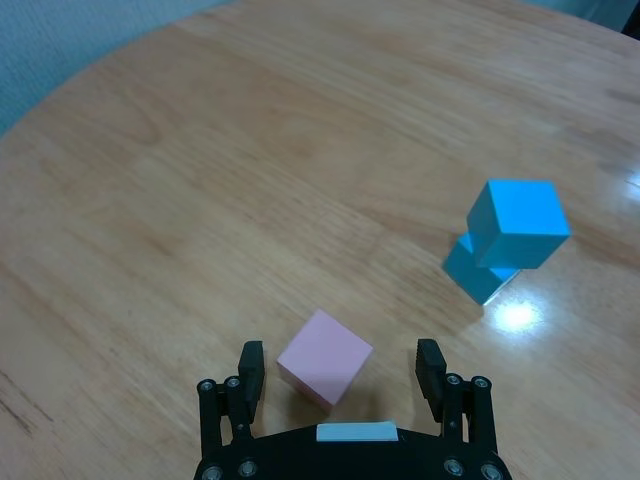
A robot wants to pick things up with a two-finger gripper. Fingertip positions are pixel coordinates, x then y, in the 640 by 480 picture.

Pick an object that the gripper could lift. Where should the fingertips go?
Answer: [[280, 334], [371, 404]]

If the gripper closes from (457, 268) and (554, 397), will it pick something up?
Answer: No

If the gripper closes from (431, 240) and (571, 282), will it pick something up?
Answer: Yes

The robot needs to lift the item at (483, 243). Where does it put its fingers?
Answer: [[441, 212], [554, 286]]

